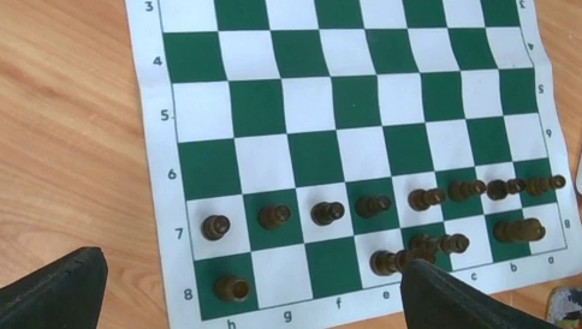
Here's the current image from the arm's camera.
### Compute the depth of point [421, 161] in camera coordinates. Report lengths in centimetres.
38.6 centimetres.

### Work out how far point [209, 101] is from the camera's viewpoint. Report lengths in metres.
0.335 metres.

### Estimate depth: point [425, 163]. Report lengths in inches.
15.2 inches.

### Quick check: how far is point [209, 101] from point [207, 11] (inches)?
2.4 inches.

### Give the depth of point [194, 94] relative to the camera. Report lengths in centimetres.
33.2 centimetres.

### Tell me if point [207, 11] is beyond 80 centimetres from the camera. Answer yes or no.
No.

